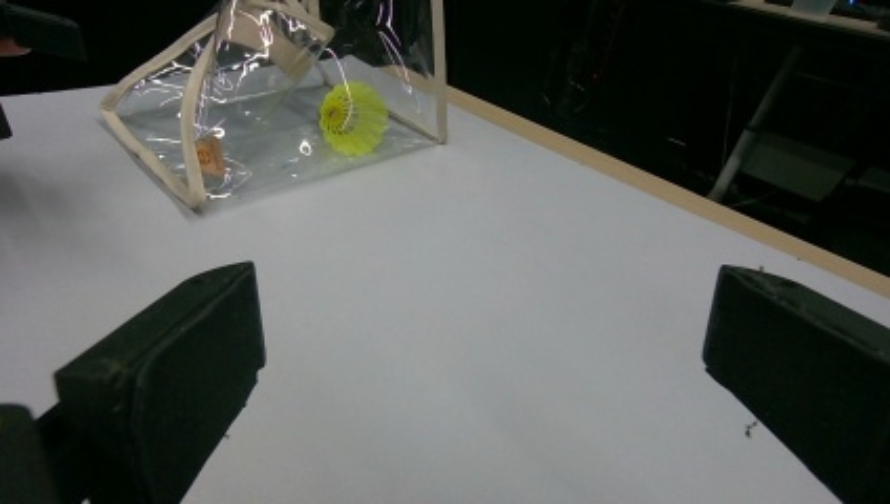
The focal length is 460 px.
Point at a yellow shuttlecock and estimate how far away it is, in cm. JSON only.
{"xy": [353, 116], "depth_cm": 43.5}
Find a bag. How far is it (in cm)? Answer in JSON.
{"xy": [288, 85], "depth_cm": 42.7}
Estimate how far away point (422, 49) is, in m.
0.429
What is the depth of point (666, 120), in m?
1.687
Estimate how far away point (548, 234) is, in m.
0.356
